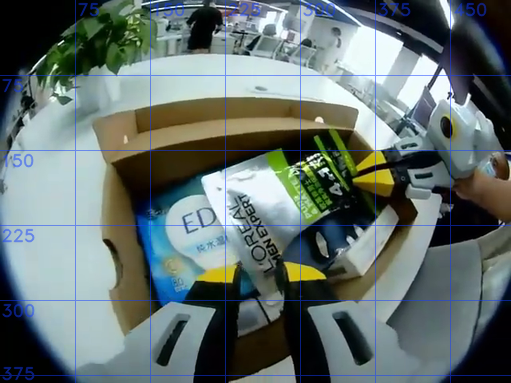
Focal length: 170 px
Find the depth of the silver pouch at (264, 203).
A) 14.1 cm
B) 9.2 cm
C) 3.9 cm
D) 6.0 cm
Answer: A) 14.1 cm
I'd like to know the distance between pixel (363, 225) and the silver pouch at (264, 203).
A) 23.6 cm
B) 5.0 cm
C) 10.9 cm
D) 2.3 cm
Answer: C) 10.9 cm
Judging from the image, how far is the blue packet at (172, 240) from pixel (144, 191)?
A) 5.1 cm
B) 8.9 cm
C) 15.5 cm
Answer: A) 5.1 cm
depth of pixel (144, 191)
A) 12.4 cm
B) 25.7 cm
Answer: A) 12.4 cm
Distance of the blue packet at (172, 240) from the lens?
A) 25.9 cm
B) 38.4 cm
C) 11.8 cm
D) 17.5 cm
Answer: C) 11.8 cm
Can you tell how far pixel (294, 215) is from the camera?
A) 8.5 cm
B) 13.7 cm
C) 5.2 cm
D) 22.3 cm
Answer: B) 13.7 cm
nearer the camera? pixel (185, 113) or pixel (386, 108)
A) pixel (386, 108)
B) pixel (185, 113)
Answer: B) pixel (185, 113)
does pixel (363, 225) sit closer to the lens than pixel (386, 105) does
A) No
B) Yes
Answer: B) Yes
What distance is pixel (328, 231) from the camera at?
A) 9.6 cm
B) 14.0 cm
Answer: B) 14.0 cm
